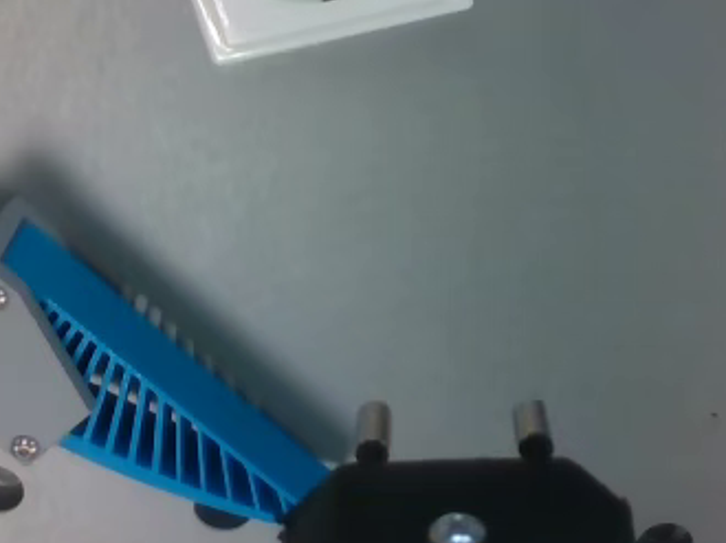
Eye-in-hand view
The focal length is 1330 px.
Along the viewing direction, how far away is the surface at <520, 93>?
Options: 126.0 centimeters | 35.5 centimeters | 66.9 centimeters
35.5 centimeters
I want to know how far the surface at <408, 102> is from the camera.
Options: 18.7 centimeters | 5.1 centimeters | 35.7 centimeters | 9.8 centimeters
35.7 centimeters
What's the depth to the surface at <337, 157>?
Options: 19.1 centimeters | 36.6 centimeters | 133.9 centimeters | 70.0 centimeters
36.6 centimeters
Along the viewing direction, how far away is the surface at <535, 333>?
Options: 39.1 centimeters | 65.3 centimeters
39.1 centimeters
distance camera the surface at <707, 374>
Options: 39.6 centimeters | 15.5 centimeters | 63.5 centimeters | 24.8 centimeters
39.6 centimeters
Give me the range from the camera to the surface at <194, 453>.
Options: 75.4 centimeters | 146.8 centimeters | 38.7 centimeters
38.7 centimeters
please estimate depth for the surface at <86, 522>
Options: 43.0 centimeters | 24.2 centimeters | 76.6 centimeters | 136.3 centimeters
43.0 centimeters
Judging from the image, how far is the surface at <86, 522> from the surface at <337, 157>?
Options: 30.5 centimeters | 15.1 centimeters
15.1 centimeters
